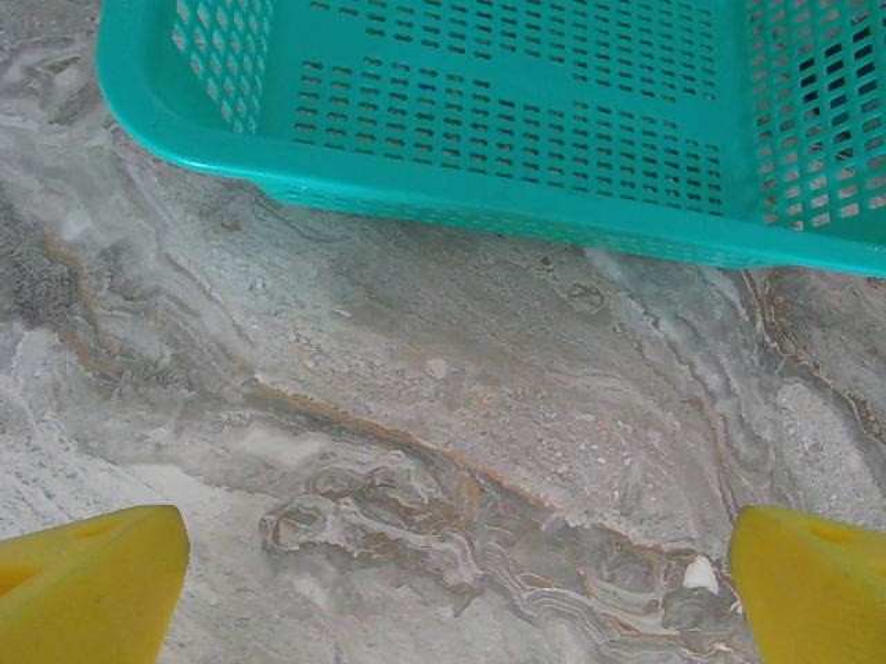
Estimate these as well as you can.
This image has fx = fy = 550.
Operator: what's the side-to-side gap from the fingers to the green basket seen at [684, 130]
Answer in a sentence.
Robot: The side offset from the fingertips to the green basket seen at [684, 130] works out to 140 mm right.
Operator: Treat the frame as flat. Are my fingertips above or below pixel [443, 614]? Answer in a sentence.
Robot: In the frame, the fingertips are above pixel [443, 614].
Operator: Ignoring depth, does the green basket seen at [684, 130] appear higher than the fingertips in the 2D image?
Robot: Yes.
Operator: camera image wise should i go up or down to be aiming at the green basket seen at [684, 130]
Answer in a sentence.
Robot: Going by the hand-eye camera, the hand must shift toward the green basket seen at [684, 130] up.
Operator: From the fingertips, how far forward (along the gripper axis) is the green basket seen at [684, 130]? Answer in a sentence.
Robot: Depth-wise, along the approach, the green basket seen at [684, 130] lies in front of the fingers by 287 mm.
